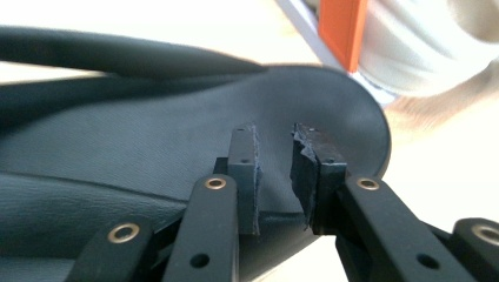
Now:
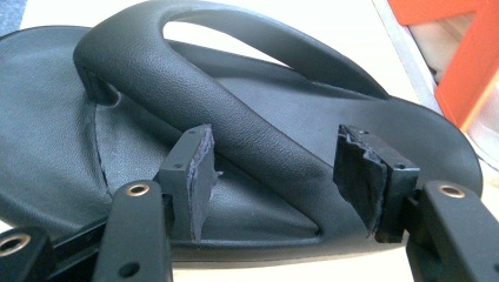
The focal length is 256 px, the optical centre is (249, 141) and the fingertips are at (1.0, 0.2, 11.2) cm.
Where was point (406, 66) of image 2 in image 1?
[285, 11]
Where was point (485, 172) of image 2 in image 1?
[385, 103]
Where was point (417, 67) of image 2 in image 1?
[295, 9]
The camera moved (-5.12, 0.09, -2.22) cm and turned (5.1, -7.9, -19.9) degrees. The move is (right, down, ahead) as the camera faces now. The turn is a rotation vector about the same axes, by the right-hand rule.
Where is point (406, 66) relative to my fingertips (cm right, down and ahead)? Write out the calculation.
Match in image 1: (285, 11)
Lens distortion: small
With the camera's turn undone = (285, 11) rotated by (-5.1, 7.9, 19.9) degrees = (358, 59)
Parallax in x = 358 - 406 = -48 px
Pixels from centre = 358 - 249 = 109 px
Depth = (focal length × move right - pixels from centre × move ahead) / parallax = (256 × (-5.12) - 109 × (-2.22)) / (-48) = (-1310.72 - (-241.98)) / (-48) = -1068.74 / (-48) = 22.3 cm
Right of the camera = (x - centre x) × depth / focal length = (406 - 249) × 22.3 / 256 = 13.7 cm
Down from the camera = (y - centre y) × depth / focal length = (66 - 141) × 22.3 / 256 = -6.5 cm
Offset = (right, down, depth) - fingertips = (13.7, -6.5, 22.3) - (1.0, 0.2, 11.2) = (12.7, -6.7, 11.1) cm
Between the fingers? no
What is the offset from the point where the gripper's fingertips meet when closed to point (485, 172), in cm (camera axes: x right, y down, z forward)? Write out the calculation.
Match in image 1: (385, 103)
Lens distortion: small
With the camera's turn undone = (385, 103) rotated by (-5.1, 7.9, 19.9) degrees = (435, 182)
Parallax in x = 435 - 485 = -50 px
Pixels from centre = 435 - 249 = 186 px
Depth = (focal length × move right - pixels from centre × move ahead) / parallax = (256 × (-5.12) - 186 × (-2.22)) / (-50) = (-1310.72 - (-412.92)) / (-50) = -897.8 / (-50) = 18.0 cm
Right of the camera = (x - centre x) × depth / focal length = (485 - 249) × 18.0 / 256 = 16.6 cm
Down from the camera = (y - centre y) × depth / focal length = (172 - 141) × 18.0 / 256 = 2.2 cm
Offset = (right, down, depth) - fingertips = (16.6, 2.2, 18.0) - (1.0, 0.2, 11.2) = (15.6, 2.0, 6.8) cm
Between the fingers? no
